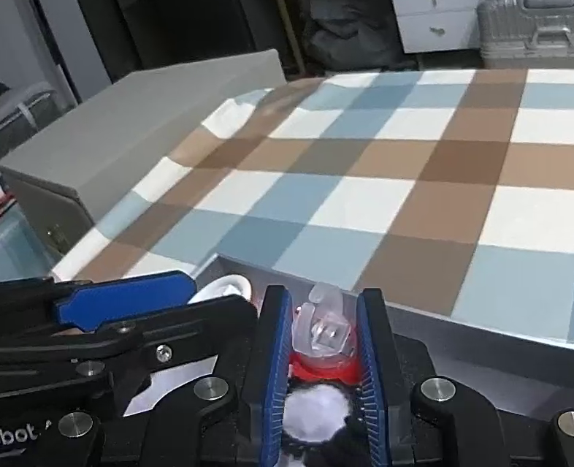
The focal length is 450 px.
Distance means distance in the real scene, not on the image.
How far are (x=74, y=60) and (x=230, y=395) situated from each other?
3.26m

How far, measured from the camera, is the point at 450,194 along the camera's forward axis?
0.30 meters

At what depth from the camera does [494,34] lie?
44.90 inches

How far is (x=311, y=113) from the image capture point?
19.68 inches

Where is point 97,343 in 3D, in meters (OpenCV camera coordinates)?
(-0.049, 0.029, 0.107)

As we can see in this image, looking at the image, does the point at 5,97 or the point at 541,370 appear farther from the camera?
the point at 5,97

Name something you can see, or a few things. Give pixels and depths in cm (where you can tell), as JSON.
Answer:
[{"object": "clear plastic hair clip", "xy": [324, 327]}, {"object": "box", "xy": [569, 353], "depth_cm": 12.2}]

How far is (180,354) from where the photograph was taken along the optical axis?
0.13m

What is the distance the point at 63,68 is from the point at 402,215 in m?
3.24

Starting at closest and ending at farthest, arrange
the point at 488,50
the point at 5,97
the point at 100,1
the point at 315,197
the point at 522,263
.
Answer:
the point at 522,263 → the point at 315,197 → the point at 488,50 → the point at 5,97 → the point at 100,1

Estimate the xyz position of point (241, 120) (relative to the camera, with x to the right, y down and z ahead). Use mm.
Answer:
(-57, -138, 540)

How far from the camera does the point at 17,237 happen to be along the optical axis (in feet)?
2.59

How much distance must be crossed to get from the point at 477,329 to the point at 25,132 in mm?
1764

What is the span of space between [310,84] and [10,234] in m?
0.65

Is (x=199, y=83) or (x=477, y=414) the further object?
(x=199, y=83)

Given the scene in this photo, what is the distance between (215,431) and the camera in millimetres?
74

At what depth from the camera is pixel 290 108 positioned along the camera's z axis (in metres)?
0.52

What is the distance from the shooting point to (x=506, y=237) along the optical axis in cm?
25.3
